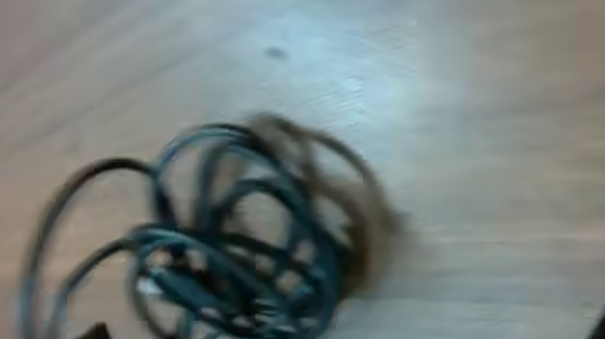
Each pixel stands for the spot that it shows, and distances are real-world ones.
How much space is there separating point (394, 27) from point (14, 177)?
1.141 feet

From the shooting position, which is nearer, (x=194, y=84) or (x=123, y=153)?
(x=194, y=84)

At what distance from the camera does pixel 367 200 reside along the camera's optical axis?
227 millimetres

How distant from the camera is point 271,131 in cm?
25.2

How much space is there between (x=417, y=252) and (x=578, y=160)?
75mm

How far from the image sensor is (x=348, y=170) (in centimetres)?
23.0

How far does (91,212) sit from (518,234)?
0.283 m

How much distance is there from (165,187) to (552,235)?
192 millimetres

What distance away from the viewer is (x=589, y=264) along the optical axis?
0.573ft

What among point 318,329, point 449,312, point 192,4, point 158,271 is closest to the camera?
point 449,312

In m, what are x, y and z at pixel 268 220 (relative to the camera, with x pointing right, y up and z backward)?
(-0.016, -0.025, -0.269)

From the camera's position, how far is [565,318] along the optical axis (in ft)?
0.606

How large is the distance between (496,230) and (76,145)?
0.906 feet

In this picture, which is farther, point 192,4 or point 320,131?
point 192,4

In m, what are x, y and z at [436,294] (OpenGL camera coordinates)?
(0.055, -0.051, -0.217)

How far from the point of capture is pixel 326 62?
8.77 inches

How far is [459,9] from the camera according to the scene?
182 millimetres

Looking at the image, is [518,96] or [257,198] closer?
[518,96]

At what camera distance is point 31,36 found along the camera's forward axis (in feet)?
1.197

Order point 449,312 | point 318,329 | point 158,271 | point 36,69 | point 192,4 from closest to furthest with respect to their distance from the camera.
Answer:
point 449,312 → point 318,329 → point 192,4 → point 158,271 → point 36,69

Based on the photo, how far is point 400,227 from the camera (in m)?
0.220

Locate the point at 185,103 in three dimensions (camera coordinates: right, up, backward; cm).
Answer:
(-5.9, 3.4, -28.6)
